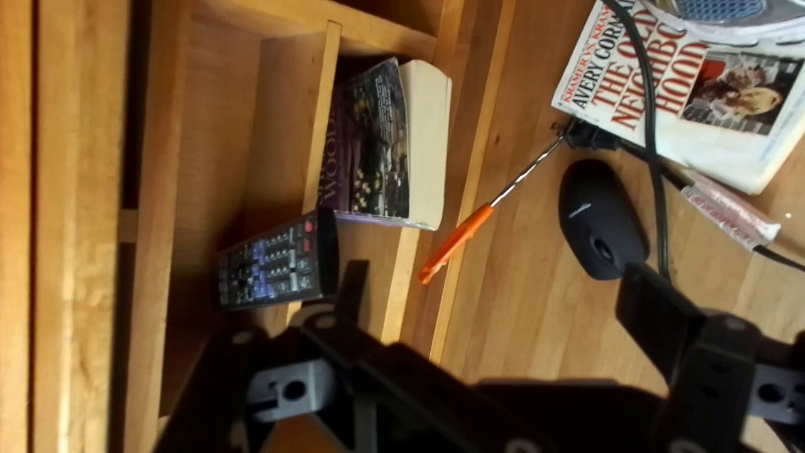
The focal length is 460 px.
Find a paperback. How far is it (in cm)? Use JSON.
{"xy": [685, 88], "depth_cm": 32.8}
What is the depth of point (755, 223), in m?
0.29
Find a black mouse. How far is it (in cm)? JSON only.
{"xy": [600, 217], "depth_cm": 36.9}
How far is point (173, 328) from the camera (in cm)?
39.9
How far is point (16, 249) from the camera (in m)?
0.21
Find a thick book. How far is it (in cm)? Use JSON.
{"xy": [390, 144], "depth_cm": 31.9}
